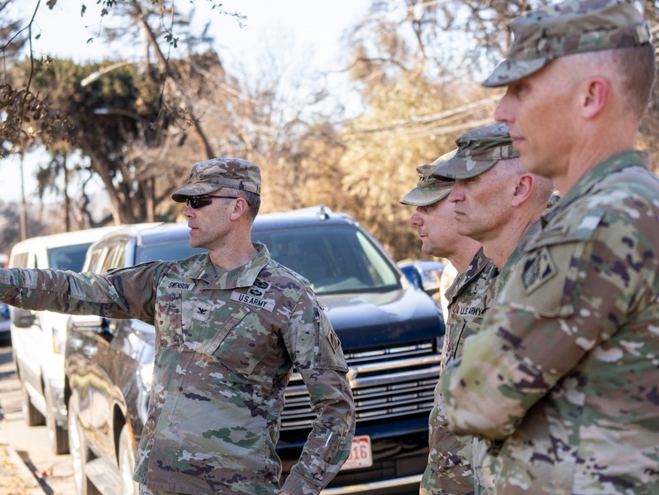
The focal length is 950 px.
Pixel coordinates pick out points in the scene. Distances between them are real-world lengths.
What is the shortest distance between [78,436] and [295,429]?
99.7 inches

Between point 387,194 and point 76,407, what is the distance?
1051 inches

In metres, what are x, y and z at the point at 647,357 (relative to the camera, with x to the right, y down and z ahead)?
(0.58, 0.20, 1.74)

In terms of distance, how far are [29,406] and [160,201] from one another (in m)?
36.1

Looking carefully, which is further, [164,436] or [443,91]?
[443,91]

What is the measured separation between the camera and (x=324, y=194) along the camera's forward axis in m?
36.1

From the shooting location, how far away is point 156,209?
46.9 meters

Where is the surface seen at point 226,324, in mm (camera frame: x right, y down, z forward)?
(-394, 295, 3607)

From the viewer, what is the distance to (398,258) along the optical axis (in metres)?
35.3

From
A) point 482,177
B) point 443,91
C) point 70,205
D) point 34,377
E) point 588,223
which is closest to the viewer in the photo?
point 588,223

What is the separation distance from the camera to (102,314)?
3864 millimetres

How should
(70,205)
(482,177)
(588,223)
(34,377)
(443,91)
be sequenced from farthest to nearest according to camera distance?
1. (70,205)
2. (443,91)
3. (34,377)
4. (482,177)
5. (588,223)

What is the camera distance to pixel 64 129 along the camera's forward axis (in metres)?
5.86

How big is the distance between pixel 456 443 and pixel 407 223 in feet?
104

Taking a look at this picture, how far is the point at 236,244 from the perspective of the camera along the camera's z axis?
3.88m

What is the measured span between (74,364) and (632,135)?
20.3ft

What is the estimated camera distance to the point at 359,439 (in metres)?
5.68

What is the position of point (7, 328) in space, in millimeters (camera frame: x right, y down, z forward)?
(-7746, 1936, 22672)

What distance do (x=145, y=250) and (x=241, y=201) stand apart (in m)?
2.82

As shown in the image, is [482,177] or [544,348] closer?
[544,348]

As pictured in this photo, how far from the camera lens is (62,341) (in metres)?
8.74

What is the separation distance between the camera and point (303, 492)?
3.37 meters

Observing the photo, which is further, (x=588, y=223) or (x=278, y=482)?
(x=278, y=482)
